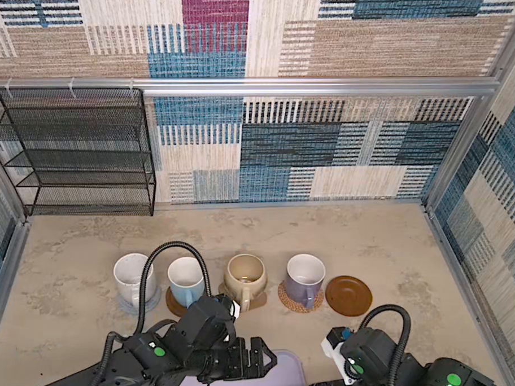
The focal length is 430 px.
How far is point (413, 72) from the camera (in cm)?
96.3
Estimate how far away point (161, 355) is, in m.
0.586
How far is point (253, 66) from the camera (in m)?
0.946
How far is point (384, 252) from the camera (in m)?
1.118
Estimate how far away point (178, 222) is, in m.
1.197
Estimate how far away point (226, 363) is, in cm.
69.3
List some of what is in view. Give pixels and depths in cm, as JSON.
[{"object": "white mug purple handle", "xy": [305, 272], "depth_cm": 101.5}, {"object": "dark brown round coaster", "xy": [350, 297], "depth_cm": 102.9}, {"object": "woven rattan round coaster", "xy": [294, 305], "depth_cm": 101.2}, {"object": "black wire shelf rack", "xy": [63, 151], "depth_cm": 111.5}]
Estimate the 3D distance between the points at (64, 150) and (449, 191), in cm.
104.4
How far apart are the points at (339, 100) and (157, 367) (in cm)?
78.6
